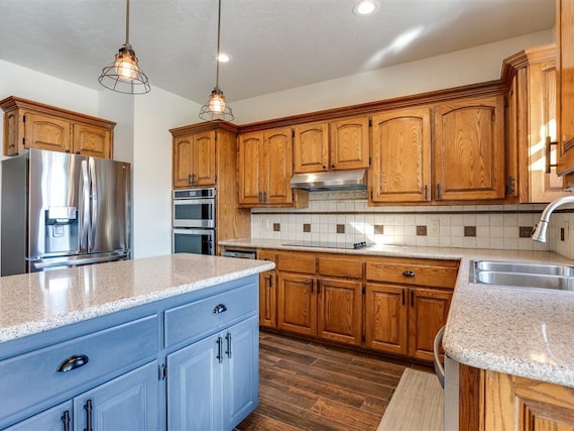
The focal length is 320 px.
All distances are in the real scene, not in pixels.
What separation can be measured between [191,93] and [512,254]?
148 inches

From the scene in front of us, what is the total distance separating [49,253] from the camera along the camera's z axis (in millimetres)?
2780

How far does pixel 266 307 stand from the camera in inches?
128

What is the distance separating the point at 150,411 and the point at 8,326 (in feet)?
2.14

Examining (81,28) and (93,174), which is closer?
(81,28)

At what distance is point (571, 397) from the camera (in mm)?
668

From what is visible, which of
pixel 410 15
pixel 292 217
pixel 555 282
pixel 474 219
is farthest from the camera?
pixel 292 217

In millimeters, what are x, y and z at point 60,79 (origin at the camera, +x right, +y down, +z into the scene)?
(-2511, -1506, 3481)

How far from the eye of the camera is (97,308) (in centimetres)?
104

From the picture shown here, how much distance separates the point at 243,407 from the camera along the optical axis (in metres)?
1.76

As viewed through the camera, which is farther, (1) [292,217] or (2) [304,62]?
(1) [292,217]

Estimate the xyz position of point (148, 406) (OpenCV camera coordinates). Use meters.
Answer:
(-0.54, 0.75, 1.24)

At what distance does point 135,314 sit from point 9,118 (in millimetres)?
3103

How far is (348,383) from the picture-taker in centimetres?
231

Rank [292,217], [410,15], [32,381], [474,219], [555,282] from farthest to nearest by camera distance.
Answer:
[292,217], [474,219], [410,15], [555,282], [32,381]

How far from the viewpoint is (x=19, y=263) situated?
2745 millimetres

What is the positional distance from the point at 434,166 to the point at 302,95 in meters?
1.80

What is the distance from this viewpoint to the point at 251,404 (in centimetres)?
183

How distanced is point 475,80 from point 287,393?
3.06 meters

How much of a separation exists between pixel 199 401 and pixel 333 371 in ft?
4.34

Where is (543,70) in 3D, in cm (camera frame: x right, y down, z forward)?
(165, -94, 208)

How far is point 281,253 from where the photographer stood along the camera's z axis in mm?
3144

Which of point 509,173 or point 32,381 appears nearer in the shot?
point 32,381
